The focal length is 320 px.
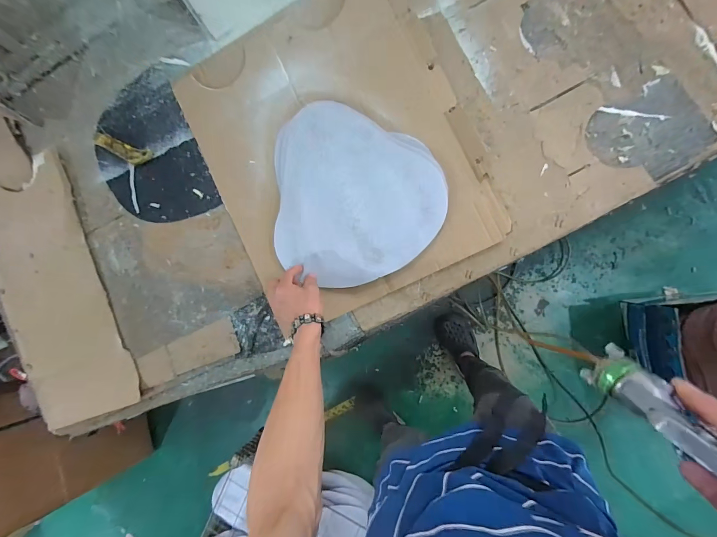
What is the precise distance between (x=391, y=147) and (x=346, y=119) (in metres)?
0.11

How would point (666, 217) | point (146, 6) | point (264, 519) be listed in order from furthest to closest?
1. point (666, 217)
2. point (146, 6)
3. point (264, 519)

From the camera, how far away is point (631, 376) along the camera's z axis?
218 millimetres

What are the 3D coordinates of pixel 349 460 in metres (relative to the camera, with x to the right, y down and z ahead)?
(-0.033, 0.785, 1.309)

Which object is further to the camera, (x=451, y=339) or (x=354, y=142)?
(x=451, y=339)

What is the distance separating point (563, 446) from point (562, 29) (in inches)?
30.11

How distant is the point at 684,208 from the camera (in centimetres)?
118.3

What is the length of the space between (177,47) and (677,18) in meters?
1.01

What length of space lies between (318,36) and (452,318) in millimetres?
1009

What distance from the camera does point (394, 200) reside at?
592mm

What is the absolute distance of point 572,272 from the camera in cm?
124.9

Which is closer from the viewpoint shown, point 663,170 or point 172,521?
point 663,170

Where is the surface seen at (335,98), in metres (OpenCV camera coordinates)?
(-0.046, -0.344, 0.657)

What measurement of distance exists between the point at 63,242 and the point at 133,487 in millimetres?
1387

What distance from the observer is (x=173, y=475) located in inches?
61.10

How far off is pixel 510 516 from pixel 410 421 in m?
1.06

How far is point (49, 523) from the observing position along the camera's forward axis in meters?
1.64

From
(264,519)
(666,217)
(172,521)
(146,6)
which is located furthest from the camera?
(172,521)

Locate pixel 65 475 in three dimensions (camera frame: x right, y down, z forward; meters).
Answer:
(-1.021, 0.723, 1.144)

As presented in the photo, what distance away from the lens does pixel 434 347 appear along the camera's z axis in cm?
132.1

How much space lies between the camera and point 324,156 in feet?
2.04

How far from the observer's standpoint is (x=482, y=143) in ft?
1.95

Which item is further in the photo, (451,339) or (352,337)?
(451,339)
